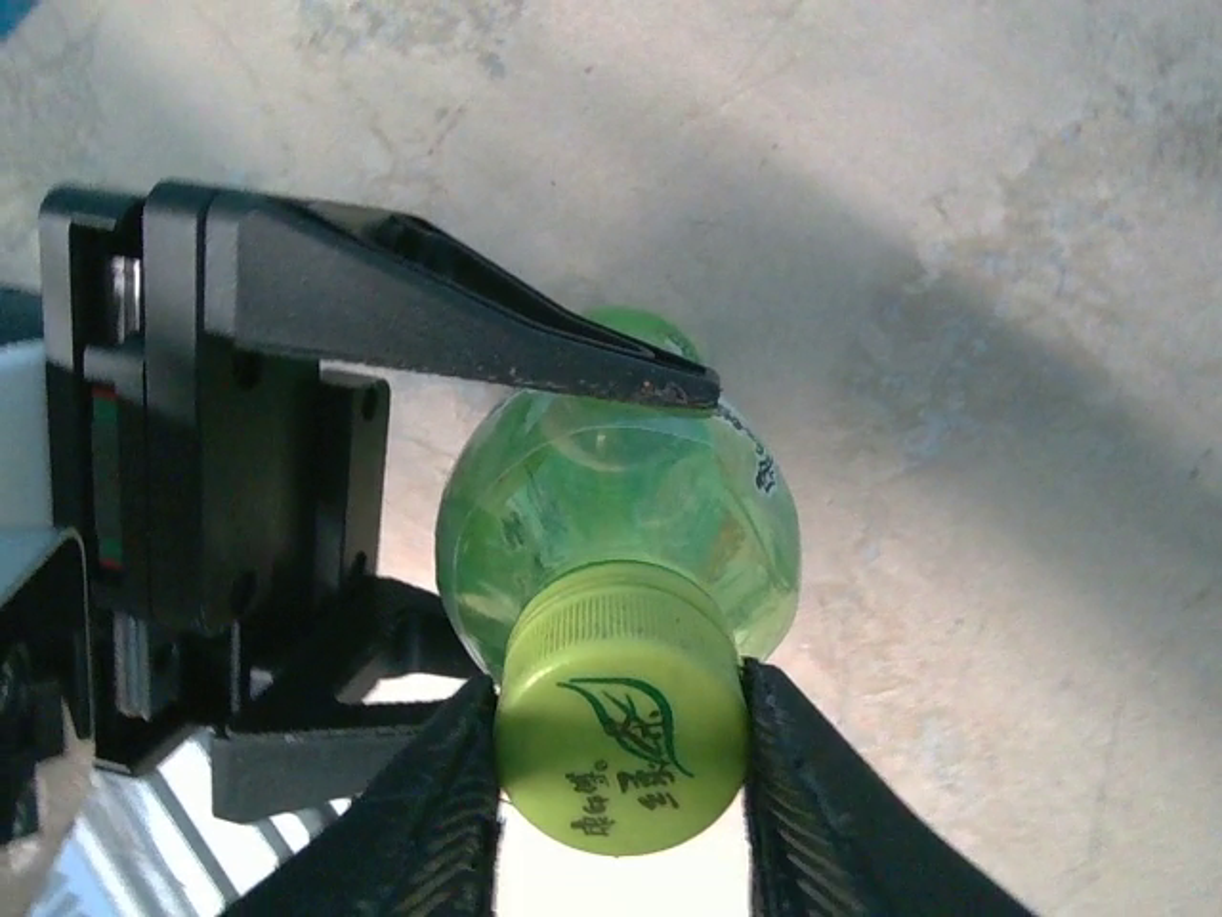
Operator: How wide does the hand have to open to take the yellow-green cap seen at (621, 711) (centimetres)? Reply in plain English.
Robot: Measured across, the yellow-green cap seen at (621, 711) comes to 2.8 cm.
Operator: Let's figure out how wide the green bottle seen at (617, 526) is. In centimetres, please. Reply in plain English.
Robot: The green bottle seen at (617, 526) measures 5.8 cm across.
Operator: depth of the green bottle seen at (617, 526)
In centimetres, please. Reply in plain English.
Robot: Relative to the camera, the green bottle seen at (617, 526) sits at a depth of 11.2 cm.
